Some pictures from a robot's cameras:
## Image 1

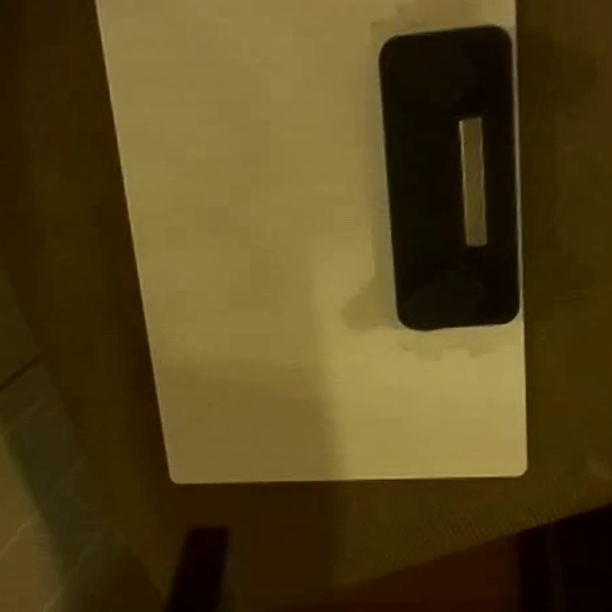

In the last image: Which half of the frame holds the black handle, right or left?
Right.
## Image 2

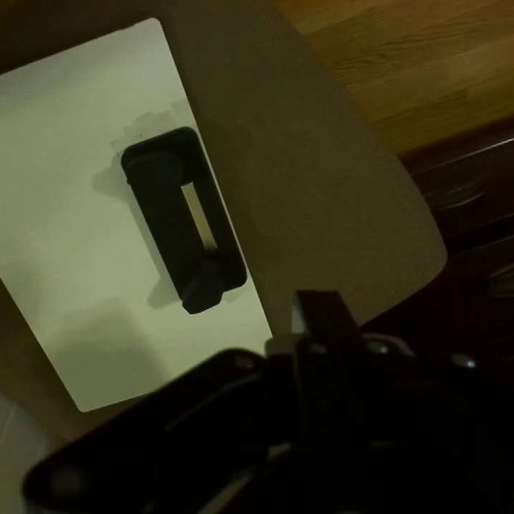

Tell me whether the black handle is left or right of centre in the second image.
Left.
